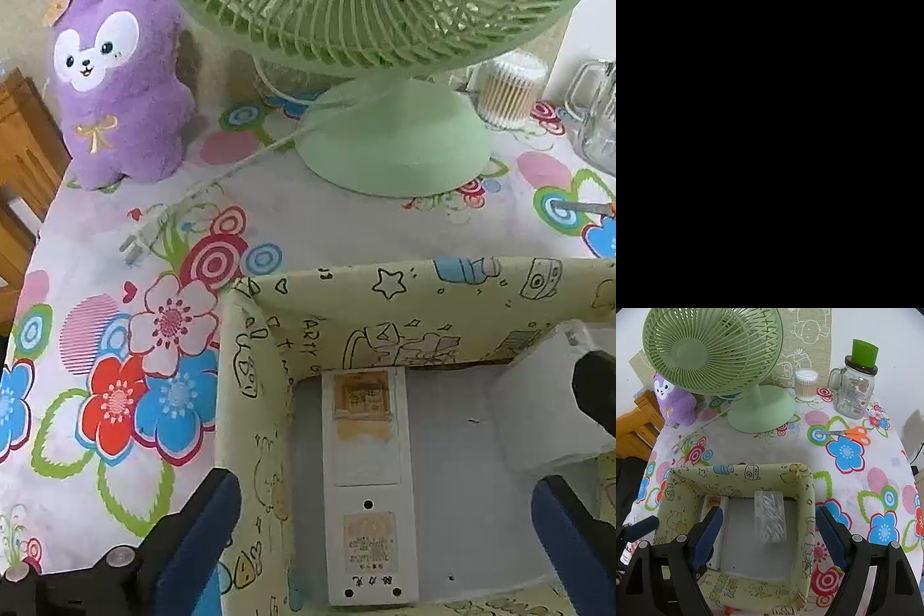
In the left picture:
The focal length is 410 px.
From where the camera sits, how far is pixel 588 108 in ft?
0.98

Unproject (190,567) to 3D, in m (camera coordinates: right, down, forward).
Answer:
(-0.030, 0.058, 0.078)

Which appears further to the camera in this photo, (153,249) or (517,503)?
(153,249)

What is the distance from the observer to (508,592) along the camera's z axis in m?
0.15

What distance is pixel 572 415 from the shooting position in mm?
138

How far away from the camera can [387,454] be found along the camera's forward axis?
0.600ft

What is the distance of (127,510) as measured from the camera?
0.21m

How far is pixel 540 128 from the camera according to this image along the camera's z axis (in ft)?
1.14

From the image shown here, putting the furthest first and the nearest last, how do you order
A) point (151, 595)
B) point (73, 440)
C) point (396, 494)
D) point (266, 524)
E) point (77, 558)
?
point (73, 440), point (77, 558), point (396, 494), point (266, 524), point (151, 595)

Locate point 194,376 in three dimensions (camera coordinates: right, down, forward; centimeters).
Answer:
(-7.3, 4.2, 24.9)

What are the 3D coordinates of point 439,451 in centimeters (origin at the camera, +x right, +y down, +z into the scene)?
(7.0, 7.8, 20.2)

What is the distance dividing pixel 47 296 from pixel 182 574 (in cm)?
31.4

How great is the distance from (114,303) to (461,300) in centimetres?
24.7

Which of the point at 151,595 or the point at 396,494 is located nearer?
the point at 151,595

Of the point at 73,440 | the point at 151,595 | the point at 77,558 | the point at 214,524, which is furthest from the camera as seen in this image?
the point at 73,440

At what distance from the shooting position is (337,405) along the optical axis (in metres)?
0.20

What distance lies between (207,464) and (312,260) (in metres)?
0.15

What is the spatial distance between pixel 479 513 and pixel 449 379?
79mm

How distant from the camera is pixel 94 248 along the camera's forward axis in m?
0.32

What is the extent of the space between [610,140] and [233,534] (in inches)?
16.46

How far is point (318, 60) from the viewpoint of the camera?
0.20 m

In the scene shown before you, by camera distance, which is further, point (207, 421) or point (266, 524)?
point (207, 421)

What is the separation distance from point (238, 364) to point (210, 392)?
10.6 centimetres
